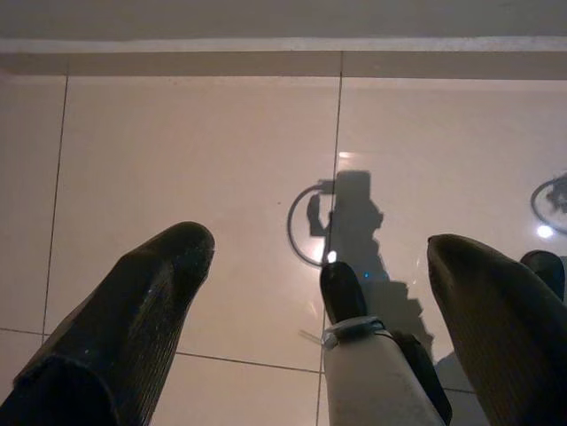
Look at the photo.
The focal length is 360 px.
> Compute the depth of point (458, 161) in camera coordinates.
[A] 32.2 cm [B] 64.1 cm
B
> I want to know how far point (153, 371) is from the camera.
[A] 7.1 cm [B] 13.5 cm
A
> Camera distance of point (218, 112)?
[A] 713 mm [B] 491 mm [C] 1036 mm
A
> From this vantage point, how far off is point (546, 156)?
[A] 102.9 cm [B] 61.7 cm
B
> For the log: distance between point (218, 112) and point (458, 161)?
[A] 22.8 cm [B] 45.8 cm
B
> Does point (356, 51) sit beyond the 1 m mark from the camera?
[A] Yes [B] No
B
